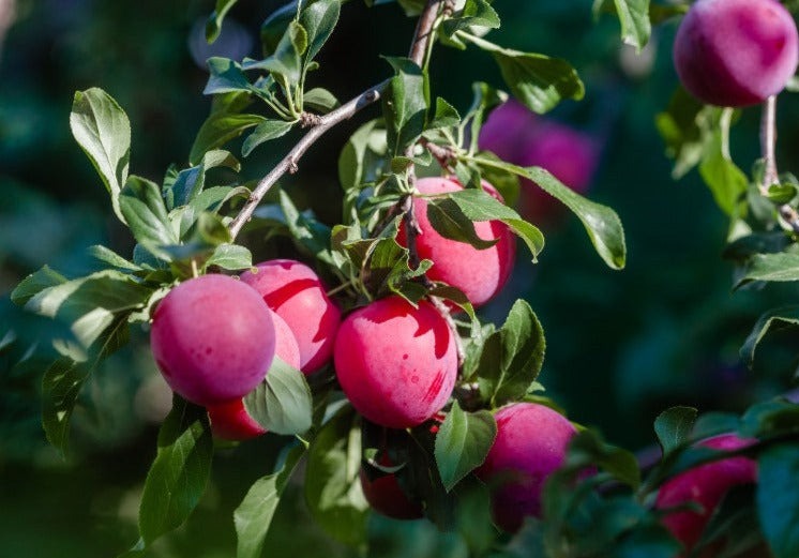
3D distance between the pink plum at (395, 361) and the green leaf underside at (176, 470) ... 78 mm
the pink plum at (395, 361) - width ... 39 mm
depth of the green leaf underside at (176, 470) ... 472 mm
